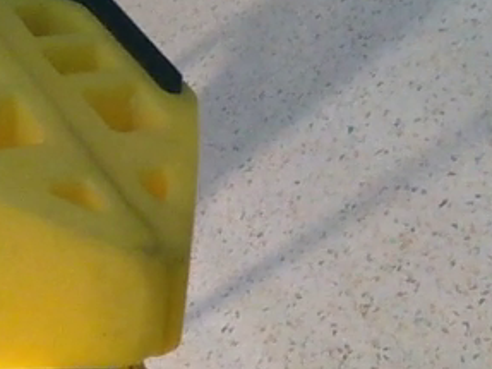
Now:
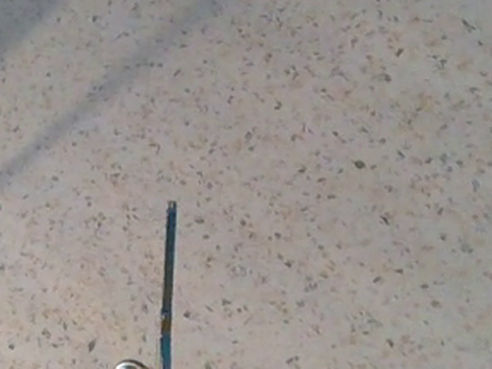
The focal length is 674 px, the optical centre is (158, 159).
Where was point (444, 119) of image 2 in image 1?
out of view
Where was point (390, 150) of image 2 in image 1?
out of view
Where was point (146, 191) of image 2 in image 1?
[401, 331]
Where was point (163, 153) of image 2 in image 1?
[423, 292]
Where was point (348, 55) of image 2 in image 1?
out of view
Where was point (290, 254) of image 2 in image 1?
out of view
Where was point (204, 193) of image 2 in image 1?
[471, 348]
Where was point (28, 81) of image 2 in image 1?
[275, 186]
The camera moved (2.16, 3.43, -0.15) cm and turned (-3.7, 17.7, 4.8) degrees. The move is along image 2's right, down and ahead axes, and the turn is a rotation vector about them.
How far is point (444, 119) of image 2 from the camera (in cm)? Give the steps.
Same point in image 1: out of view, so can't triangulate
Depth by eye ≈ 24.6 cm
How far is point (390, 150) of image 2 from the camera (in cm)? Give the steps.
Same point in image 1: out of view, so can't triangulate
Depth by eye ≈ 25.3 cm
